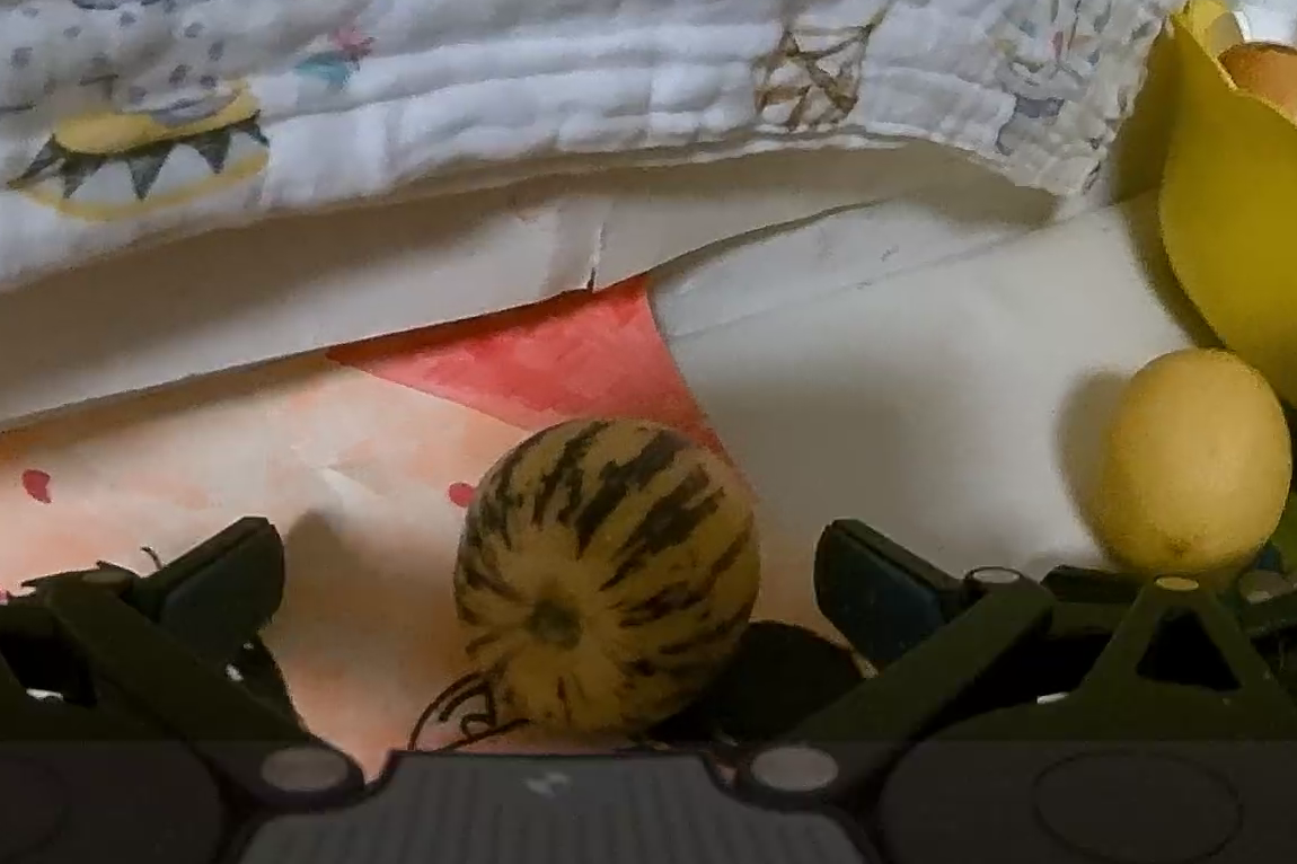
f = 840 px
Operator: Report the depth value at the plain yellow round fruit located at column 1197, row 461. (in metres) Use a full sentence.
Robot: The plain yellow round fruit located at column 1197, row 461 lies at roughly 0.139 metres from the camera.
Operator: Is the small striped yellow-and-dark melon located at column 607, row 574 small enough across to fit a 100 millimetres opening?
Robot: Yes.
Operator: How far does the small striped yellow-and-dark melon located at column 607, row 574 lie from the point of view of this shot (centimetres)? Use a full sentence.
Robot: The camera is separated from the small striped yellow-and-dark melon located at column 607, row 574 by 11.1 centimetres.
